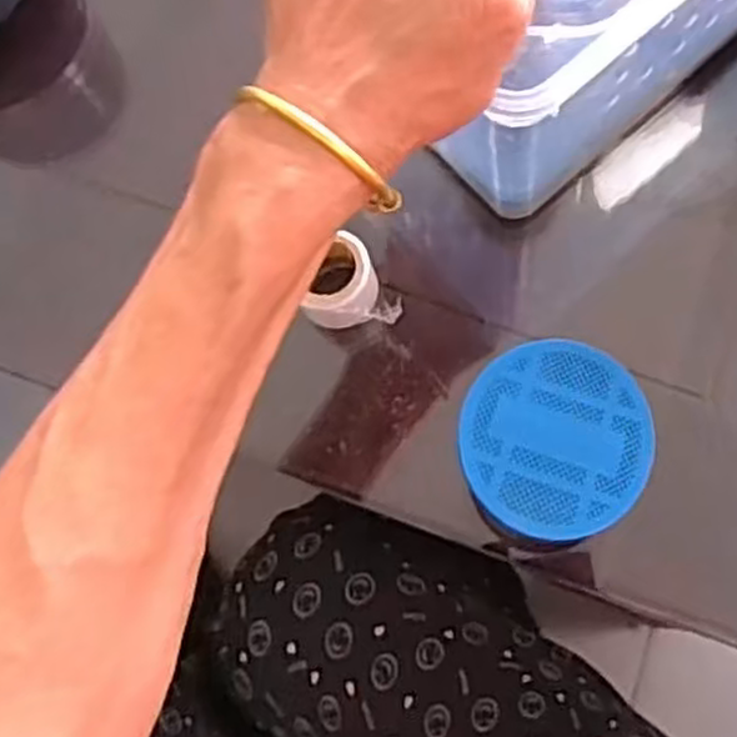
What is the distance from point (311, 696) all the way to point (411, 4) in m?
0.29

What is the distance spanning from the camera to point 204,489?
0.27m

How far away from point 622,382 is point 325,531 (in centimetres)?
16.5

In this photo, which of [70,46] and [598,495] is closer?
[598,495]

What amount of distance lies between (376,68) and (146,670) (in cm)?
17.7

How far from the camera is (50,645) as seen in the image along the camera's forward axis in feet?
0.81

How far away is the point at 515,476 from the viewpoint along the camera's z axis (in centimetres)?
32.3

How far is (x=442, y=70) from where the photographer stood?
24.1 centimetres

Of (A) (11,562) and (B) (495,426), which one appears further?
(B) (495,426)

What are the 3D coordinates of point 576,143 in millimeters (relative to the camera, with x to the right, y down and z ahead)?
(87, -95, 351)

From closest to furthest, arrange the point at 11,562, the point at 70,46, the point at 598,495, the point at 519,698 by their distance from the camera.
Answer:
1. the point at 11,562
2. the point at 598,495
3. the point at 519,698
4. the point at 70,46

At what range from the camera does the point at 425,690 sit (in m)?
0.40

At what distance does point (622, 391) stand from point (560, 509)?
4.9 cm

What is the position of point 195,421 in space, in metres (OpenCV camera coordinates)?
(-0.044, 0.012, 0.252)

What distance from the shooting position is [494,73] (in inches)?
9.64

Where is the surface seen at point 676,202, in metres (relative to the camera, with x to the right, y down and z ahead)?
(0.204, -0.108, 0.546)

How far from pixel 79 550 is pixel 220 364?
55 millimetres

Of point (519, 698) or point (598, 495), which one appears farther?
point (519, 698)

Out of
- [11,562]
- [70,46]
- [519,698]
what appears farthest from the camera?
[70,46]

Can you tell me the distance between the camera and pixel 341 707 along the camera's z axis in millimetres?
400

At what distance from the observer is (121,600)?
25.7 centimetres

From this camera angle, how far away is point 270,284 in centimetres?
24.8

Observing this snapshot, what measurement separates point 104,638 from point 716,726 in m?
0.74
